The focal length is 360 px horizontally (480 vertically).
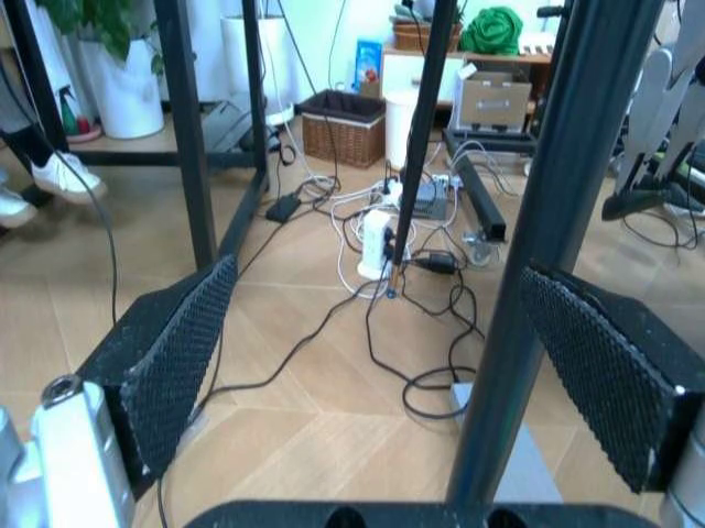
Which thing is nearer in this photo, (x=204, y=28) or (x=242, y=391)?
(x=242, y=391)

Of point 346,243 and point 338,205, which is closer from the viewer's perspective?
point 346,243

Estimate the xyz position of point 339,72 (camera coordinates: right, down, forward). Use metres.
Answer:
(-0.087, -1.025, 2.496)

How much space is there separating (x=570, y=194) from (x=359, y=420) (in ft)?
2.219

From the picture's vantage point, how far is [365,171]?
188.9 centimetres

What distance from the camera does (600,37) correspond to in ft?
0.691

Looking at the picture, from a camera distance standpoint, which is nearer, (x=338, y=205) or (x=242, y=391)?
(x=242, y=391)

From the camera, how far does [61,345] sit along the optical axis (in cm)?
97.0

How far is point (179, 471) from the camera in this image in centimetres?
73.3

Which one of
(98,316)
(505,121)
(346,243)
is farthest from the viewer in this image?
(505,121)

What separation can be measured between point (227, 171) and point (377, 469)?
145.8 centimetres

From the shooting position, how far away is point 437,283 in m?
1.215

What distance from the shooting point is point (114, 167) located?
5.978 ft

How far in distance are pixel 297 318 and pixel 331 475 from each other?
1.333 feet

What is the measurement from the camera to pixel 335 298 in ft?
3.739

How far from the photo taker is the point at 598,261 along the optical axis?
1.350 m

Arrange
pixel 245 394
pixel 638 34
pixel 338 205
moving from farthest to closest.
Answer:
pixel 338 205 > pixel 245 394 > pixel 638 34

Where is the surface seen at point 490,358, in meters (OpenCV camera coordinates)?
(0.121, 0.060, 0.311)

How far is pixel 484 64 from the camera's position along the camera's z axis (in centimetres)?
211.3

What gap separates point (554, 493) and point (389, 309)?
22.02 inches

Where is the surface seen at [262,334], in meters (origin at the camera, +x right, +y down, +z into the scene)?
(-0.255, 0.146, 1.019)

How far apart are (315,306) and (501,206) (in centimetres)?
100.3

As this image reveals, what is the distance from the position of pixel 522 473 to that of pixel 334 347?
50.1 cm
